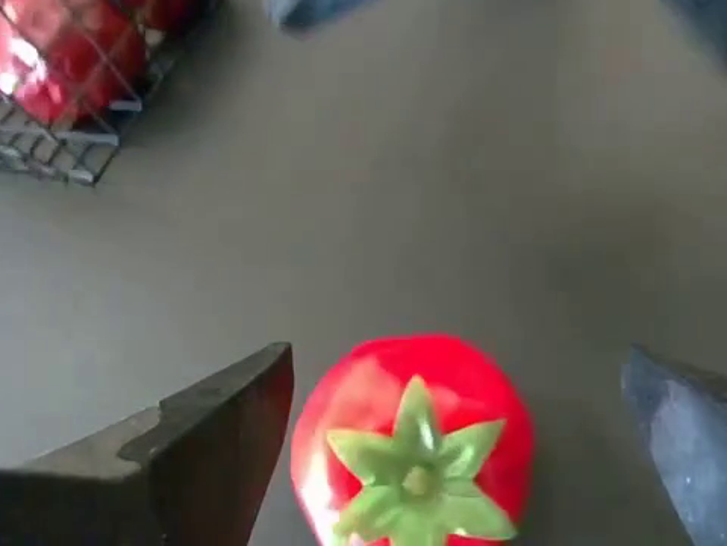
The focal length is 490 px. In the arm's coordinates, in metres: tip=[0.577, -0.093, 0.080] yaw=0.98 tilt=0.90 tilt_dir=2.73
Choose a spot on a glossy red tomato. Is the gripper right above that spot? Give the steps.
Glossy red tomato: at (412, 464)
Going straight down, the gripper lands at: (468, 379)
Offset right in the image ≈ -0.013 m
Offset up in the image ≈ -0.020 m
Image right, in the arm's axes = (cos(yaw), sin(yaw)) = (cos(0.98), sin(0.98)) = (0.557, 0.830)
Image up, in the arm's axes = (-sin(yaw), cos(yaw)) = (-0.830, 0.557)
Move = offset right × image right + offset up × image up = -0.013 × (0.557, 0.830) + (-0.020) × (-0.830, 0.557) = (0.009, -0.022) m
Target = tip + move = (0.577, -0.093) + (0.009, -0.022) = (0.586, -0.115) m
Distance to move = √(0.009² + (-0.022)²) = 0.024 m
Lined up (within 0.02 m)? 0.024 ≥ 0.02, so no
